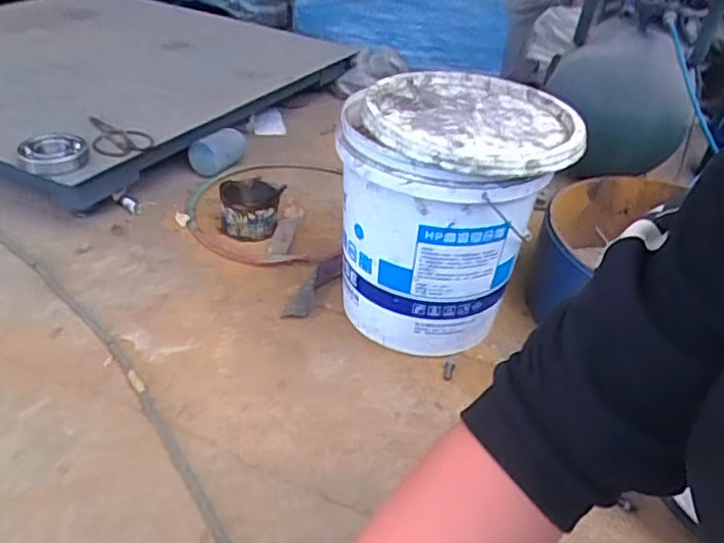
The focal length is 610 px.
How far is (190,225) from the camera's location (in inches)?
42.64

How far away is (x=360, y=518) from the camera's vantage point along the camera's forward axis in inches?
26.04

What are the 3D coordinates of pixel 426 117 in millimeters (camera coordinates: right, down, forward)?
(83, -198, 785)

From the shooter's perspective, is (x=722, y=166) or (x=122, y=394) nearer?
(x=722, y=166)

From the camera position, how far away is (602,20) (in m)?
1.31

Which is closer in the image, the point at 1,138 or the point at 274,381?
the point at 274,381

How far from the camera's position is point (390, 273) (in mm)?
806

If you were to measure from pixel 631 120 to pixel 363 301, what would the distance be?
74.7 cm

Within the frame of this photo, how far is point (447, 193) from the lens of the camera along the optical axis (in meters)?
0.71

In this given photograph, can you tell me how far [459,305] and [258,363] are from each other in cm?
28.5

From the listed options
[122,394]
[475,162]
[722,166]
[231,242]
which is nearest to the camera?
[722,166]

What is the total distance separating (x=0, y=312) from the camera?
0.88 meters

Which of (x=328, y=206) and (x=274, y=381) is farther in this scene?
(x=328, y=206)

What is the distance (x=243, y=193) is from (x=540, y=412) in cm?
84.0

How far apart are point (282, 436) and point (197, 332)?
0.23m

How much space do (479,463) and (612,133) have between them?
1.02 m

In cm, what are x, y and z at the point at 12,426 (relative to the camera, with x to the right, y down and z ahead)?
(-41.5, 18.4, 72.7)

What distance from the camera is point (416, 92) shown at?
0.85 meters

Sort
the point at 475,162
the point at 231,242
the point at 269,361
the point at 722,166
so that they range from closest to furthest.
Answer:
the point at 722,166 < the point at 475,162 < the point at 269,361 < the point at 231,242

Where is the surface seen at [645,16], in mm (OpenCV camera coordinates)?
(572, -514, 1235)

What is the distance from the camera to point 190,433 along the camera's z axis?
2.398ft

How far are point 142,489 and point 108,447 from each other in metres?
0.07

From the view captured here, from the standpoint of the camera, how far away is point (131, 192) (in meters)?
1.12
